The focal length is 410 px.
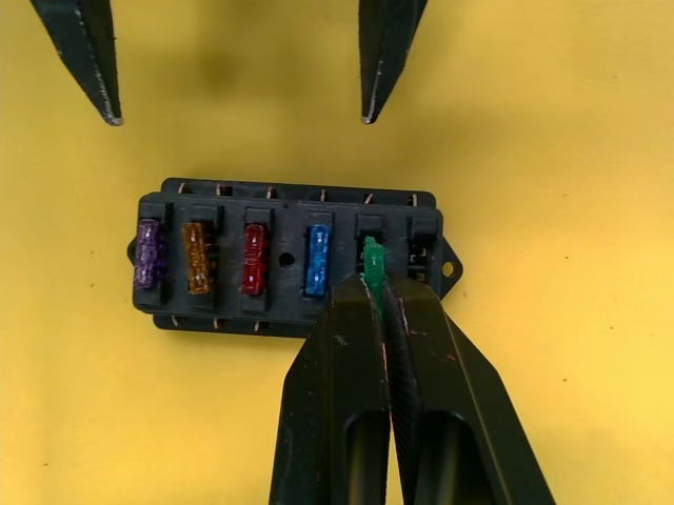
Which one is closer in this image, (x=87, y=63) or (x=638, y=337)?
(x=87, y=63)

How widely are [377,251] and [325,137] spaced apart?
2.33 inches

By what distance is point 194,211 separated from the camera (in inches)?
4.53

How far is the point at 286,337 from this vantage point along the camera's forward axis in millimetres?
134

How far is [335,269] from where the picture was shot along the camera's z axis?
11.6 centimetres

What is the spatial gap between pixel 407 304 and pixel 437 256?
0.148 ft

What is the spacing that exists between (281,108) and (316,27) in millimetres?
32

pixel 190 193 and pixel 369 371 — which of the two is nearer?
pixel 369 371

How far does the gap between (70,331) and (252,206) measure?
8.3 centimetres

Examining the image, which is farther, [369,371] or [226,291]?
[226,291]

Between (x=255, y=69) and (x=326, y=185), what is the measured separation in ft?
0.157

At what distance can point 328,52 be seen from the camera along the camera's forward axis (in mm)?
145

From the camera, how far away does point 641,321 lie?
0.473ft

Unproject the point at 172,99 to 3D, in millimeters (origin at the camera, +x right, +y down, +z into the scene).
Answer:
(-58, -53, 143)

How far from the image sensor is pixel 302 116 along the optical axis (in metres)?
0.144

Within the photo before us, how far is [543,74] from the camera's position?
14.5cm

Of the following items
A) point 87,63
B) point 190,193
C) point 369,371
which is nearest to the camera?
point 369,371

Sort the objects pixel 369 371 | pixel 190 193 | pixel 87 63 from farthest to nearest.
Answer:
pixel 190 193
pixel 87 63
pixel 369 371

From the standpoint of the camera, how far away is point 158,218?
11.5 centimetres

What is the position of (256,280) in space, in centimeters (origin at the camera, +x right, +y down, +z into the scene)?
(-2.2, 0.8, 11.2)

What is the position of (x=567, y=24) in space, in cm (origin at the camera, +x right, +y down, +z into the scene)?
(8.2, -8.1, 14.6)

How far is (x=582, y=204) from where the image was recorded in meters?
0.145

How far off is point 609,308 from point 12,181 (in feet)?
0.703
